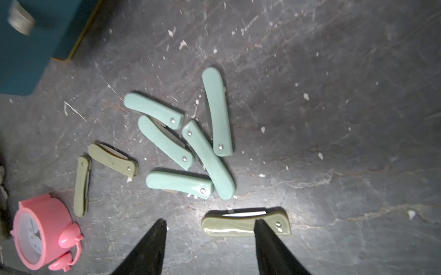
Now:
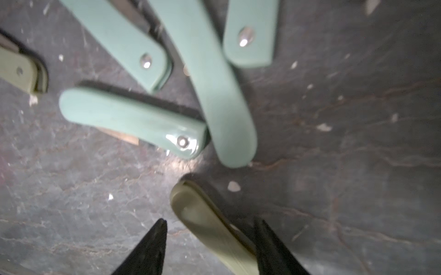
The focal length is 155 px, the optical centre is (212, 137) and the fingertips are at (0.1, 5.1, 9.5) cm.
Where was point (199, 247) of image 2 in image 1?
[219, 253]
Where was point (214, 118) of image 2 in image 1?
[214, 177]
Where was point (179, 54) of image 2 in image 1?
[197, 154]
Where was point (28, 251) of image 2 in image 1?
out of view
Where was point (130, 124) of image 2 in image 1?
[178, 185]
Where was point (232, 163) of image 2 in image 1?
[225, 197]
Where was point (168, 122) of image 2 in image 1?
[195, 182]
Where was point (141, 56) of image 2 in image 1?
[182, 157]
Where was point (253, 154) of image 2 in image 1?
[233, 191]
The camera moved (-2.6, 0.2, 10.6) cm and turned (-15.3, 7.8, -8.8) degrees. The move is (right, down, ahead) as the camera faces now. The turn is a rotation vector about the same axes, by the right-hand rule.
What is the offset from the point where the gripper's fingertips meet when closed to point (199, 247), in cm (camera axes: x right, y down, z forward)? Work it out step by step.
Match in image 1: (219, 253)
Lens distortion: small, but non-square pixels can throw off triangulation
Depth ≈ 11.2 cm
Right of the camera ≈ -0.9 cm
Down from the camera ≈ 7.4 cm
Offset = (right, down, depth) - fingertips = (-0.9, 7.4, 11.2) - (0.1, 5.1, 9.5) = (-1.0, 2.3, 1.7) cm
Would the fingertips close on that exact spot? no
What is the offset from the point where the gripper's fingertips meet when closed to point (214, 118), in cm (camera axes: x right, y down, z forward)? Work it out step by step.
Match in image 1: (214, 177)
Lens distortion: small, but non-square pixels can throw off triangulation
Depth ≈ 7.9 cm
Right of the camera = (x - centre x) * depth / focal length = (214 - 212) * 7.9 / 155 = 0.1 cm
Down from the camera = (y - centre y) * depth / focal length = (118 - 137) * 7.9 / 155 = -1.0 cm
Offset = (right, down, depth) - fingertips = (0.1, -1.0, 7.9) - (0.1, 5.1, 9.5) = (0.0, -6.1, -1.6) cm
Would the fingertips close on that exact spot? no
